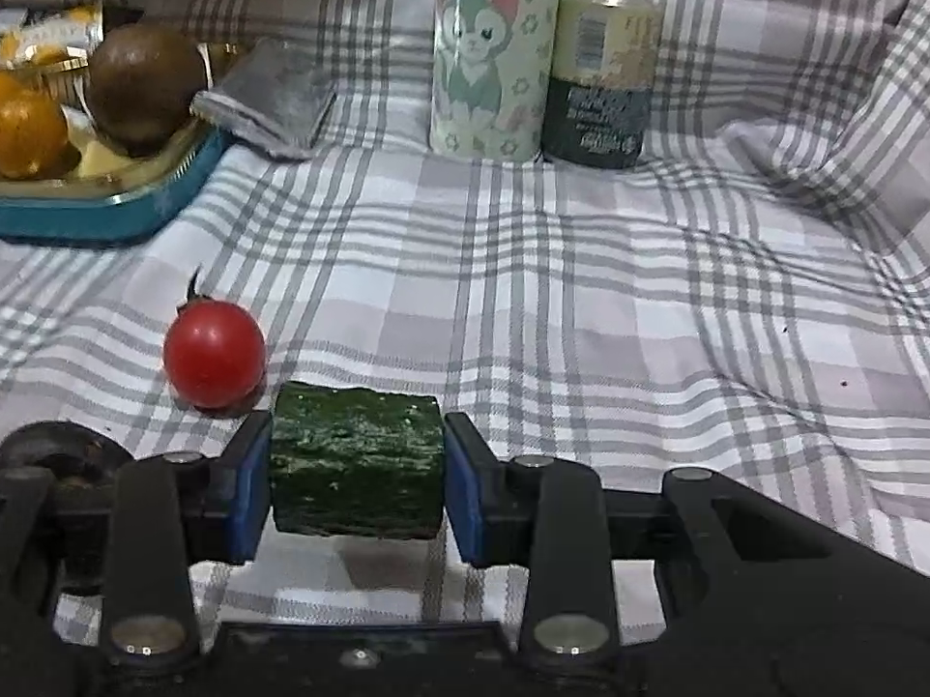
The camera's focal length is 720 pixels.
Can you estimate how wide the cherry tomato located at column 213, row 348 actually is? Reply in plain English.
Something like 3.3 centimeters.
